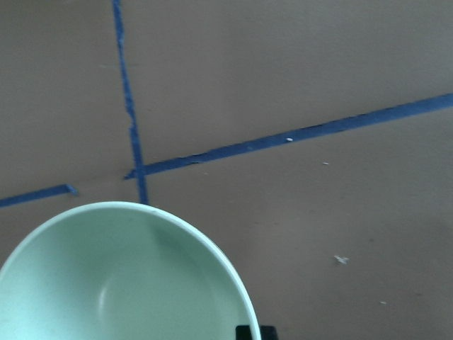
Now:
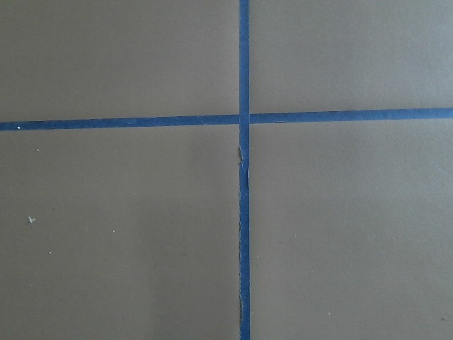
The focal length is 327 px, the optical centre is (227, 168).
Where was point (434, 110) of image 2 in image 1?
out of view
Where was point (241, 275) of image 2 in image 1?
out of view
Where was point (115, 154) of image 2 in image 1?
out of view
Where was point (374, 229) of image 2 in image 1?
out of view
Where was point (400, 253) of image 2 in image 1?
out of view
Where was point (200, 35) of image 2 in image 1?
out of view
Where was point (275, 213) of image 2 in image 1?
out of view
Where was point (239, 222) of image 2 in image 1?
out of view
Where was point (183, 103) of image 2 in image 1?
out of view
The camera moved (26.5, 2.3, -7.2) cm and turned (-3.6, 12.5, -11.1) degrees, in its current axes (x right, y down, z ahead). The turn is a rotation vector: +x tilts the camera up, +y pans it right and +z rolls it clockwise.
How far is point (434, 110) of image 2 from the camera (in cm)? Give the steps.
Same point in image 1: out of view, so can't triangulate
Depth by eye ≈ 31.4 cm
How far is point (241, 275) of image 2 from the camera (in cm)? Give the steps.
Same point in image 1: out of view, so can't triangulate
Depth by eye ≈ 32.8 cm
